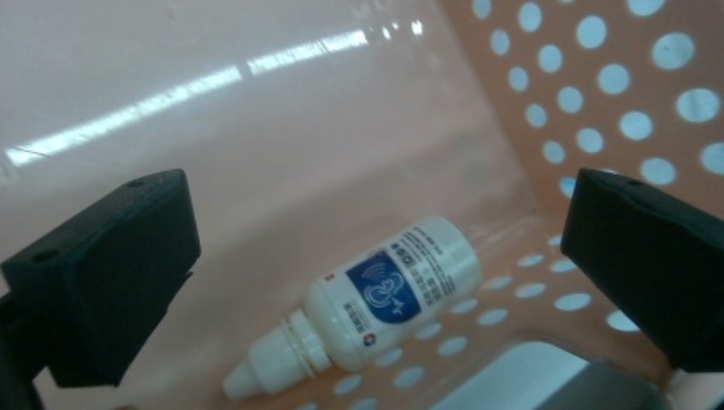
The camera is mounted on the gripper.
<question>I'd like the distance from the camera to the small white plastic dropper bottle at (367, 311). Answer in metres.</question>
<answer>0.105</answer>
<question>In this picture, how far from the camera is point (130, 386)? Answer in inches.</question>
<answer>4.6</answer>
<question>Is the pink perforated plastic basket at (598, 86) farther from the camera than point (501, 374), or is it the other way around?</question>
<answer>pink perforated plastic basket at (598, 86)</answer>
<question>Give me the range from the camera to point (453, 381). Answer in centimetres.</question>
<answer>9.2</answer>
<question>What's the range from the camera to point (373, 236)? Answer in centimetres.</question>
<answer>14.0</answer>
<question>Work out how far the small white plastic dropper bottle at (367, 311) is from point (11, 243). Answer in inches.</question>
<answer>4.4</answer>
